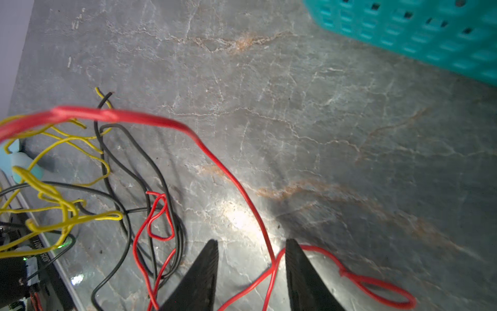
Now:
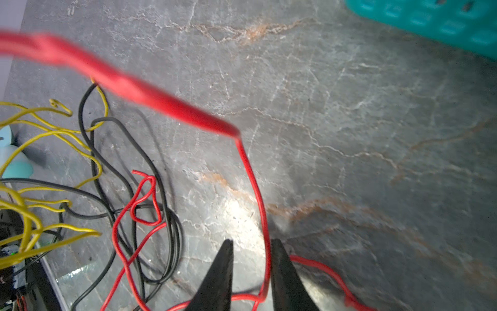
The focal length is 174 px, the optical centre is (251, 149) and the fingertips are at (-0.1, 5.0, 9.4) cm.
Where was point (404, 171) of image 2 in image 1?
[365, 154]
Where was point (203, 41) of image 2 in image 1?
[199, 51]
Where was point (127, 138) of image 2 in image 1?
[131, 141]
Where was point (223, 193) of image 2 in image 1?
[220, 182]
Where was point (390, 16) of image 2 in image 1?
[346, 31]
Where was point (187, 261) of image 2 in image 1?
[190, 244]
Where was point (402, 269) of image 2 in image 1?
[366, 232]
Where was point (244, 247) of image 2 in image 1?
[240, 227]
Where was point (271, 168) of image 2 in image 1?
[261, 158]
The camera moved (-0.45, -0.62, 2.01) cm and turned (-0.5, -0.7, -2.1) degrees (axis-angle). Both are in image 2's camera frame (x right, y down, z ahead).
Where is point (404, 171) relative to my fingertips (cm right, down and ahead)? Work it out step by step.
In image 1: (365, 154)
Lens distortion: small
Without the rotation = (365, 154) rotated by (0.5, 0.7, 2.1) degrees = (368, 157)
Parallax in x = 368 - 404 = -36 px
Pixels from centre = 368 - 251 = 117 px
Depth = (focal length * move right - pixels from centre * move ahead) / parallax = (174 * (-0.45) - 117 * 2.01) / (-36) = (-78.3 - 235.17) / (-36) = -313.47 / (-36) = 8.7 cm
Right of the camera = (x - centre x) * depth / focal length = (404 - 251) * 8.7 / 174 = 7.6 cm
Down from the camera = (y - centre y) * depth / focal length = (171 - 149) * 8.7 / 174 = 1.1 cm
From the fingertips = (right, down, depth) - fingertips = (7.6, 1.1, 8.7) - (-0.1, 5.0, 9.4) = (7.7, -3.9, -0.7) cm
Would closing now pinch that exact spot? no
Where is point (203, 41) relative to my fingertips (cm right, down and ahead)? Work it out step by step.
In image 1: (199, 51)
Lens distortion: small
Without the rotation = (199, 51) rotated by (0.5, 0.7, 2.1) degrees = (205, 48)
Parallax in y = 48 - 41 = 7 px, too small to triangulate
Depth: about 13.6 cm
Right of the camera: about -3.7 cm
Down from the camera: about -7.9 cm
From the fingertips = (right, down, depth) - fingertips = (-3.7, -7.9, 13.6) - (-0.1, 5.0, 9.4) = (-3.6, -12.9, 4.2) cm
Would closing now pinch that exact spot? no
